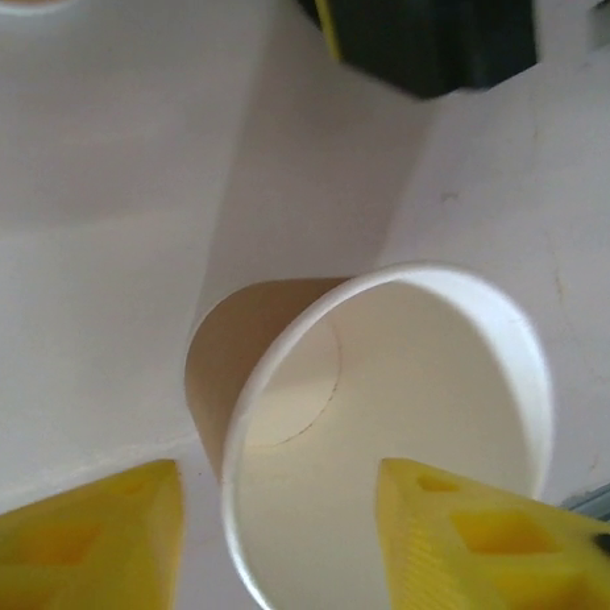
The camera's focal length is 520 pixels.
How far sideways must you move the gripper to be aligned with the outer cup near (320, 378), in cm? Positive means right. 1.8
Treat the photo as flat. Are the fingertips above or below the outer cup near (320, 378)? below
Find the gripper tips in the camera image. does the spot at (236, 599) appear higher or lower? lower
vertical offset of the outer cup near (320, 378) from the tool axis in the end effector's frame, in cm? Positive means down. 4.9
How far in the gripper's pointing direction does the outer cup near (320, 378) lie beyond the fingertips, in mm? 104
